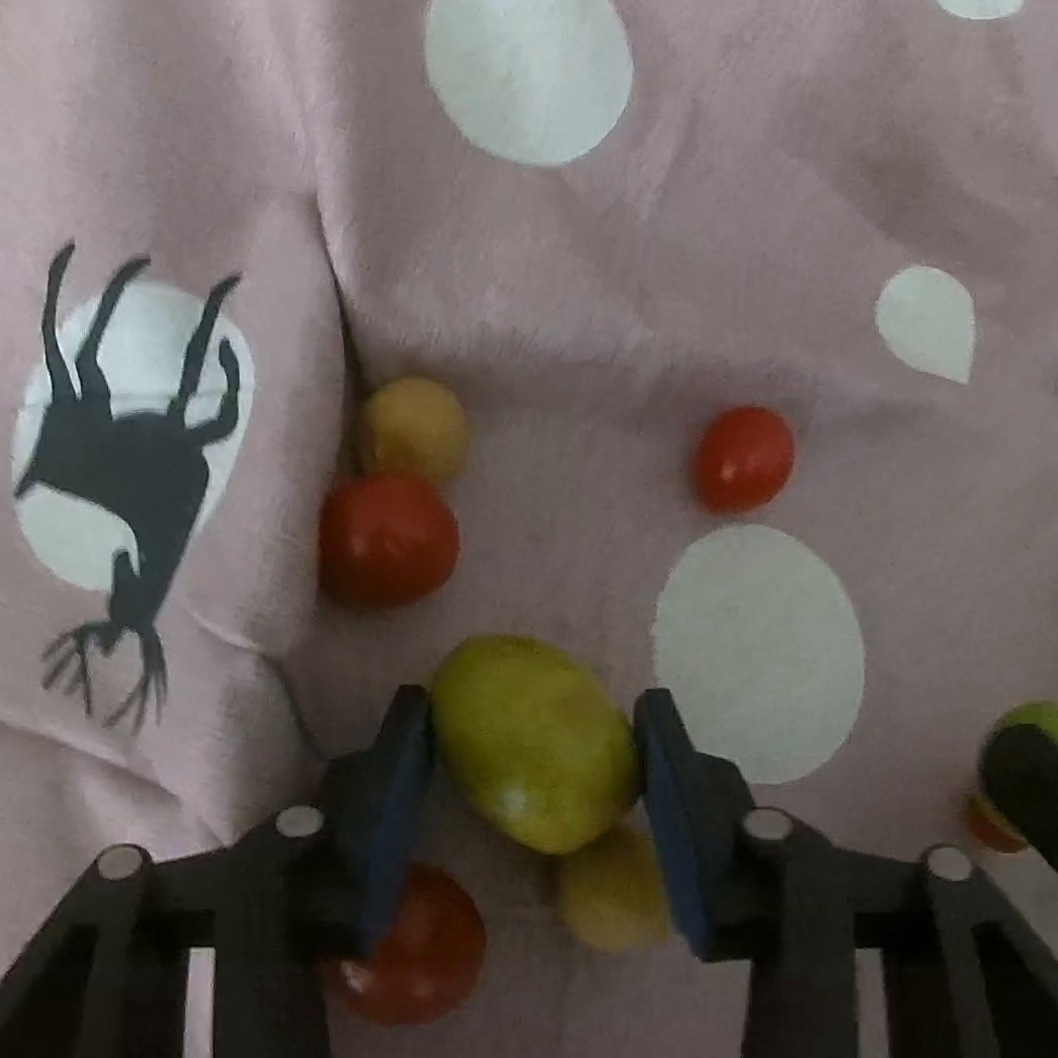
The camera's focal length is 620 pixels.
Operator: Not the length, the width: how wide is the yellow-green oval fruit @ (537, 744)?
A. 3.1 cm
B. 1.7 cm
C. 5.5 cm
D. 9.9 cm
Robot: A. 3.1 cm
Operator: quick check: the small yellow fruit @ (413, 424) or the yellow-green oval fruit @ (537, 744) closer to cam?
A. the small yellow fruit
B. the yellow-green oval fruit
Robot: B. the yellow-green oval fruit
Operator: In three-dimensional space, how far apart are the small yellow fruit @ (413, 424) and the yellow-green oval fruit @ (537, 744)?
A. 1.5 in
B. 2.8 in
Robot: B. 2.8 in
